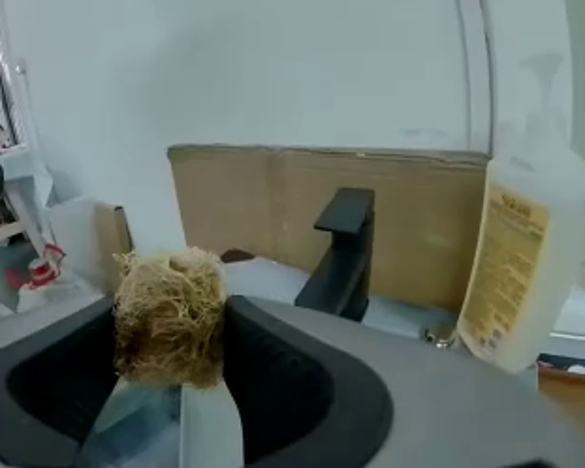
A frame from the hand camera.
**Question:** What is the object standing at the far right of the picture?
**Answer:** A pump bottle with a yellow label

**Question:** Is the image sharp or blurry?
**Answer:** Blurry

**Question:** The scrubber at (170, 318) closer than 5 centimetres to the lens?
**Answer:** nope

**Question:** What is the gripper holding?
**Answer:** A tan, fibrous scrubber

